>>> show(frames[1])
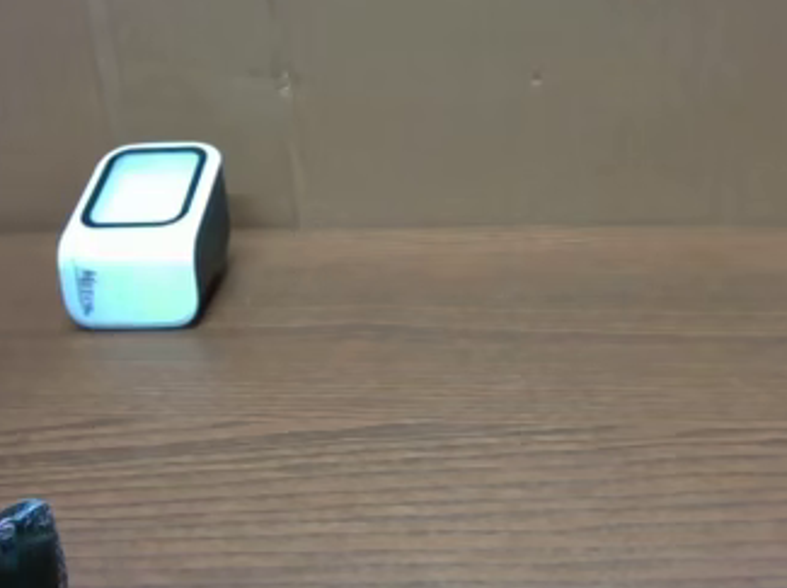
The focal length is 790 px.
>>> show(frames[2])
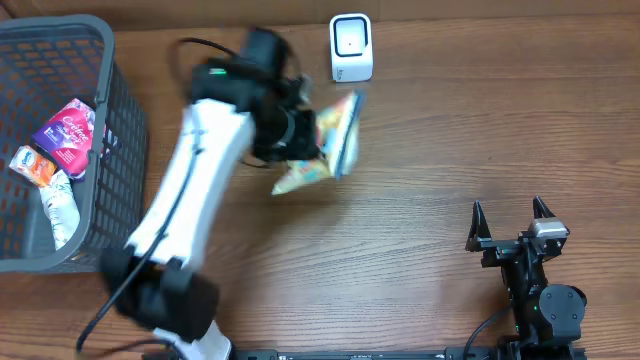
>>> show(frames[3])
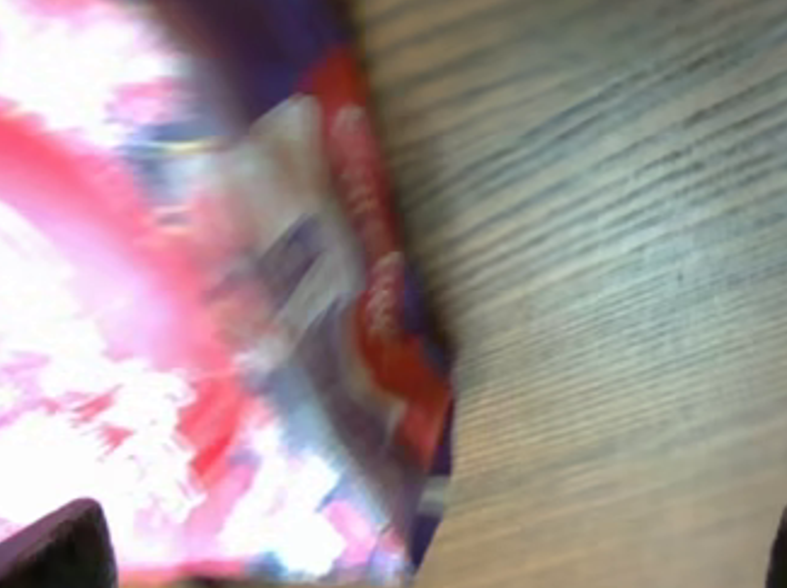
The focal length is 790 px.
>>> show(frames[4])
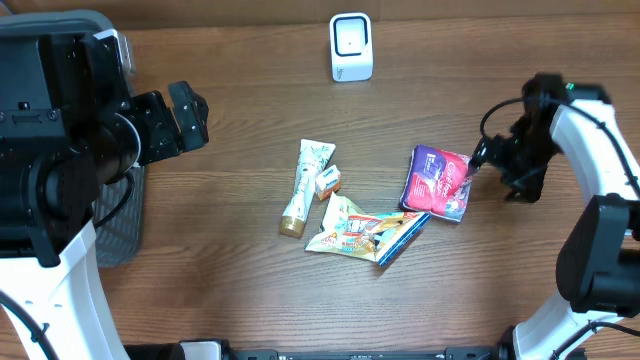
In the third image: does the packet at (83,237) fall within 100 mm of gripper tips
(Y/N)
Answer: Y
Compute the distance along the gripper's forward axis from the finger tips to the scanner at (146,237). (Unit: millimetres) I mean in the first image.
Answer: 385 mm
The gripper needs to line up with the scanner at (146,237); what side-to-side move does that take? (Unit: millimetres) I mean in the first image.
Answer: Left by 187 mm
